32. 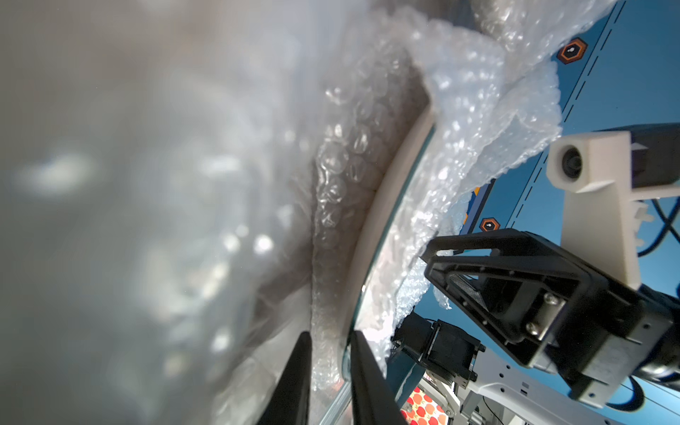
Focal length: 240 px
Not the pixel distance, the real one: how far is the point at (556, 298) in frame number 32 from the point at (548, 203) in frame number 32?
0.575 m.
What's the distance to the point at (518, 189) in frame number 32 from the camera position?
0.589 m.
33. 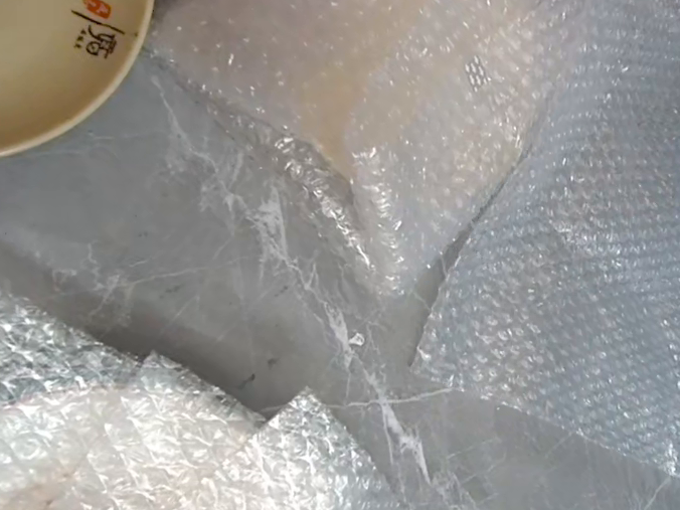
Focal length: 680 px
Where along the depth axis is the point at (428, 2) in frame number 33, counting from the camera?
0.305 m.
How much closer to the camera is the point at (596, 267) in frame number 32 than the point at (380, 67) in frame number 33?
0.147 m.
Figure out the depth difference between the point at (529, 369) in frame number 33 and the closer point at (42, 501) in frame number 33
0.117 m.
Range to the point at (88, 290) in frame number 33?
0.288 m.
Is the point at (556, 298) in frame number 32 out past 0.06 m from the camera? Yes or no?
Yes.
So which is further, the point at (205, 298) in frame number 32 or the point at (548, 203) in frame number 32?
The point at (548, 203) in frame number 32.
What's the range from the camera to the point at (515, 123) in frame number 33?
0.335 m.
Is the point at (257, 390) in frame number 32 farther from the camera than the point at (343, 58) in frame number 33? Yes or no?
No.
